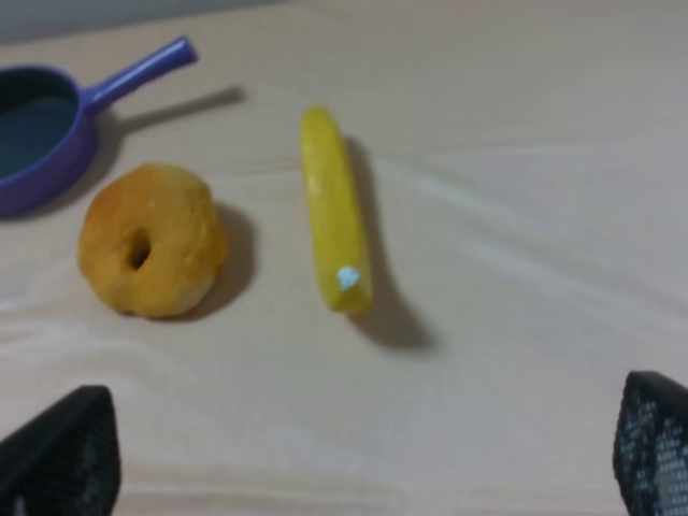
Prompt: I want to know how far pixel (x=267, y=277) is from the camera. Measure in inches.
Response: About 18.0 in

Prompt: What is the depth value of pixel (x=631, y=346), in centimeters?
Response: About 40.1 cm

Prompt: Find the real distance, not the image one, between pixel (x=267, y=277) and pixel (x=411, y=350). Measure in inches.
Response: About 4.5 in

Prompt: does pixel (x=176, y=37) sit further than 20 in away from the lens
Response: Yes

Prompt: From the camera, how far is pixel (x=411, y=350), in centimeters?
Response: About 41.4 cm

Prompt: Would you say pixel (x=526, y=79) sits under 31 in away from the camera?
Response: Yes

